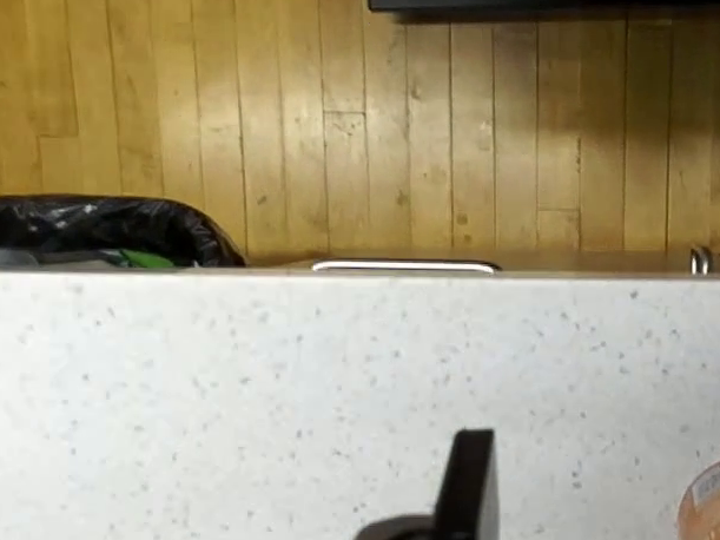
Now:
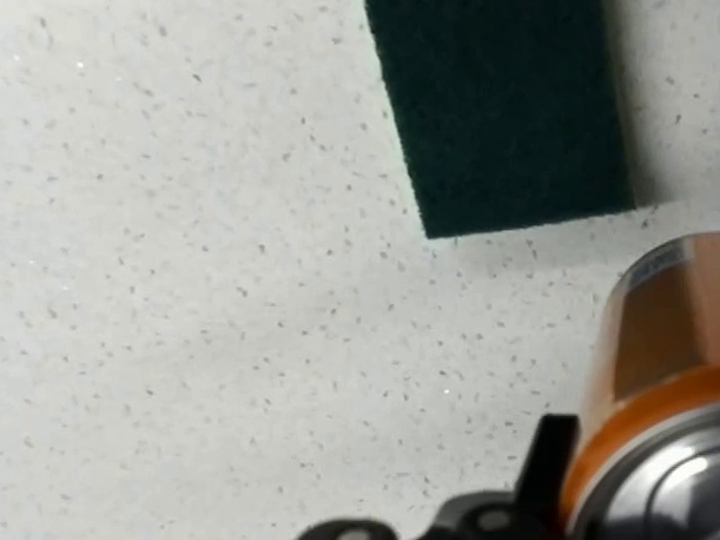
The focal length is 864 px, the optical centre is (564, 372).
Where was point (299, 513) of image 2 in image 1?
out of view
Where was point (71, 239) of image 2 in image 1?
out of view
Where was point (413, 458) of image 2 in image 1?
out of view
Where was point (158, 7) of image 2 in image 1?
out of view
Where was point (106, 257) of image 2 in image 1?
out of view
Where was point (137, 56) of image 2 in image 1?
out of view
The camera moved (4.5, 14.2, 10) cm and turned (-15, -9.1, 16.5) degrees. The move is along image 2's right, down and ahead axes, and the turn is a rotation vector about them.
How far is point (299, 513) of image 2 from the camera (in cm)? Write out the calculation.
In image 1: out of view, so can't triangulate
Depth by eye ≈ 36.4 cm
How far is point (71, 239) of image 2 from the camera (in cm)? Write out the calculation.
In image 1: out of view, so can't triangulate
Depth by eye ≈ 31.8 cm
